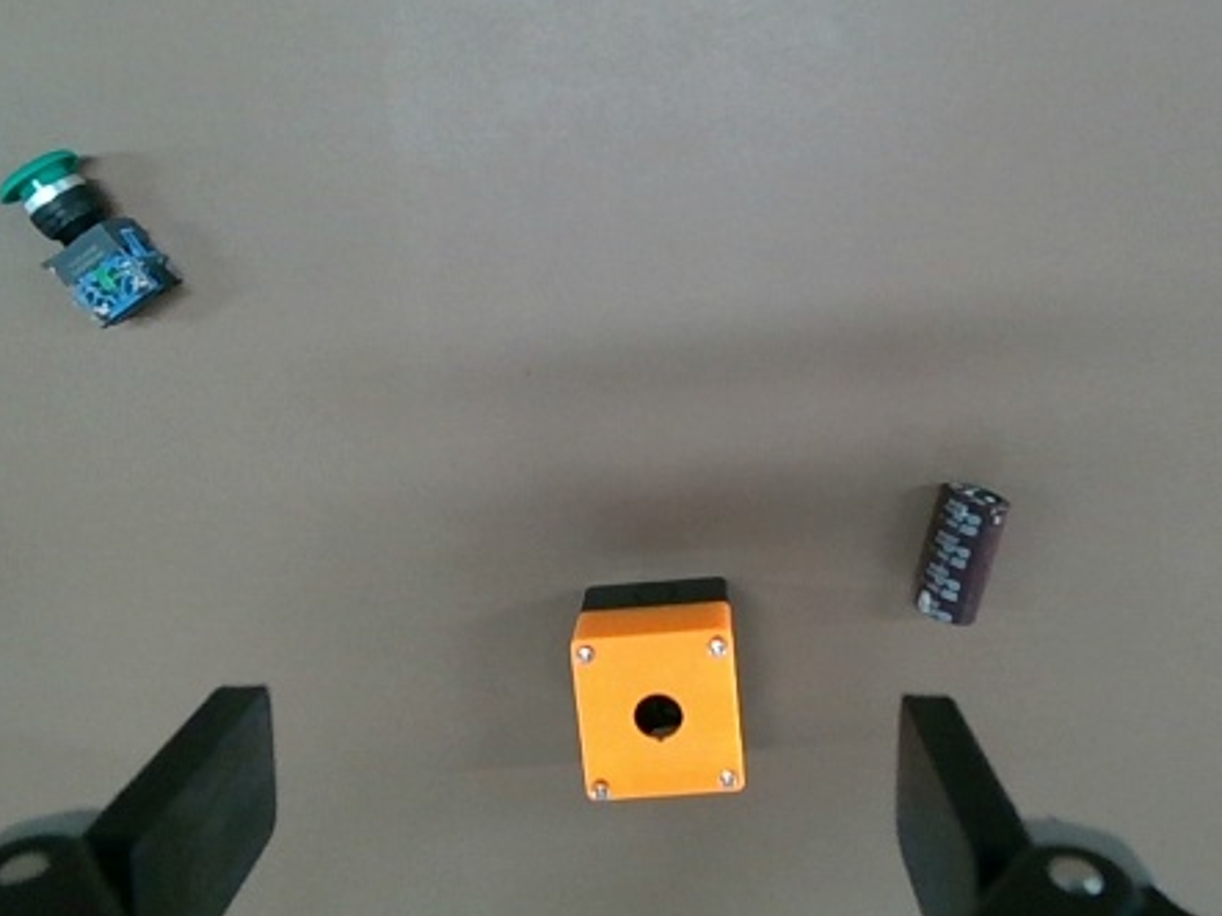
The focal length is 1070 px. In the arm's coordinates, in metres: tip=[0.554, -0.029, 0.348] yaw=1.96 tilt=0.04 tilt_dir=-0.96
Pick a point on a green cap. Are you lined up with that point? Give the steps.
Green cap: pixel (56, 164)
Spot straight below the gripper: (662, 365)
Error right in the image ≈ -0.272 m
Error up in the image ≈ 0.099 m
Image right, in the arm's axes = (cos(yaw), sin(yaw)) = (cos(1.96), sin(1.96)) = (-0.379, 0.925)
Image up, in the arm's axes = (-sin(yaw), cos(yaw)) = (-0.925, -0.379)
Move = error right * image right + error up * image up = -0.272 * (-0.379, 0.925) + 0.099 * (-0.925, -0.379) = (0.012, -0.289) m
Target = tip + move = (0.554, -0.029) + (0.012, -0.289) = (0.566, -0.318) m
Length of the move = sqrt(0.012^2 + (-0.289)^2) = 0.289 m
Lined up (within 0.02 m)? 0.289 >= 0.02, so no
